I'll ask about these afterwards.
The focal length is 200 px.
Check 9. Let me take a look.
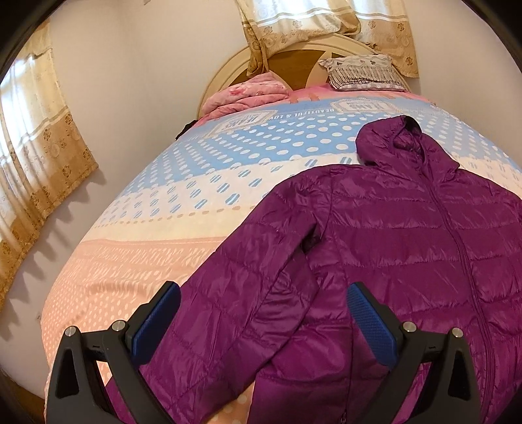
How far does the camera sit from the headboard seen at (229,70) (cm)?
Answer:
132.8 cm
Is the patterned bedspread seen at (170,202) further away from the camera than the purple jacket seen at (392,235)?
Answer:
Yes
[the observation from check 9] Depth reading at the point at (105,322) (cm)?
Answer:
23.3 cm
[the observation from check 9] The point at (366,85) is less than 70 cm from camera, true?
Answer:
No
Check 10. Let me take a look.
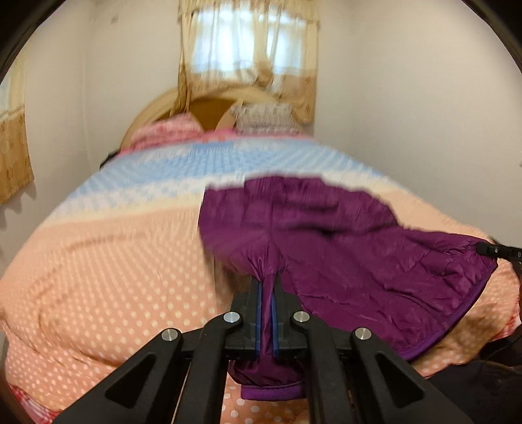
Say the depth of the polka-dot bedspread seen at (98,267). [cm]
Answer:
30.6 cm
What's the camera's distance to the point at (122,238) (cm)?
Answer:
39.1 cm
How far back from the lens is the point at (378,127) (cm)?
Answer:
153.1 cm
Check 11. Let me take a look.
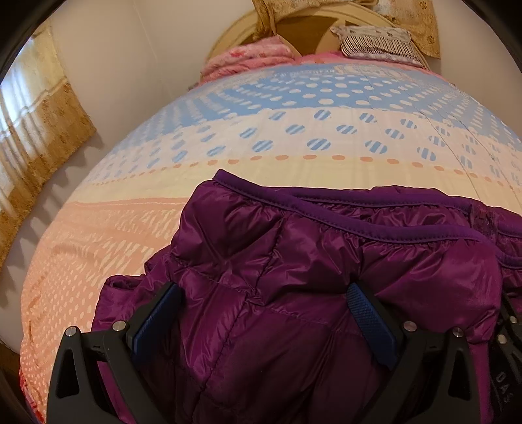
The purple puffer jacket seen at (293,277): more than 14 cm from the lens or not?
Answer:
No
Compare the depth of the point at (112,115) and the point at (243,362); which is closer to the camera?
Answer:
The point at (243,362)
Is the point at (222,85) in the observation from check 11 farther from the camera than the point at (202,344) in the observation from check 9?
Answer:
Yes
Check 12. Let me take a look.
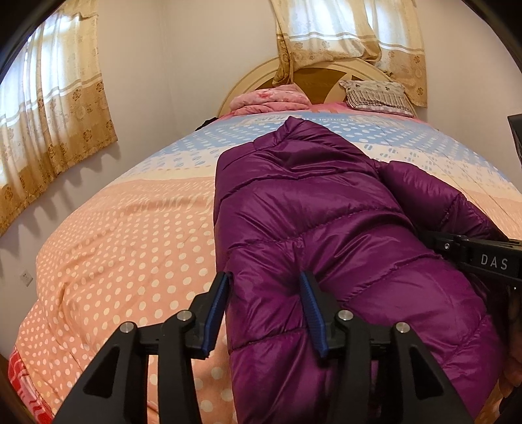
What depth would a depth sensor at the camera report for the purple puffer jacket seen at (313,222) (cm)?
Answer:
12.9 cm
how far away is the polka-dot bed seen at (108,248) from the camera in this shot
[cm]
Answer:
25.1 cm
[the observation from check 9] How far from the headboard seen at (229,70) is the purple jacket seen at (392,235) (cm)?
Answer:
179.1 cm
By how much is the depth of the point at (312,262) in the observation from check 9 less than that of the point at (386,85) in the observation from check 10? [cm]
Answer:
102.3 cm
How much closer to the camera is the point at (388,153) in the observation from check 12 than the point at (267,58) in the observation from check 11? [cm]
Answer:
44.0 cm
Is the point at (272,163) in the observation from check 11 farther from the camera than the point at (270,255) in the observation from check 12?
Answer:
Yes
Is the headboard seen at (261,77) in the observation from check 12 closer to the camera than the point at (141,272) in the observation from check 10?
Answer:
No
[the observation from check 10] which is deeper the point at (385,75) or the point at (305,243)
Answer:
The point at (385,75)
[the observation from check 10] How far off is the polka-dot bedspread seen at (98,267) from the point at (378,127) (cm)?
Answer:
215.2 cm
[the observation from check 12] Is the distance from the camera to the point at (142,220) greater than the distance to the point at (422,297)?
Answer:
Yes
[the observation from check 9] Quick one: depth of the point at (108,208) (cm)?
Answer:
60.4 cm
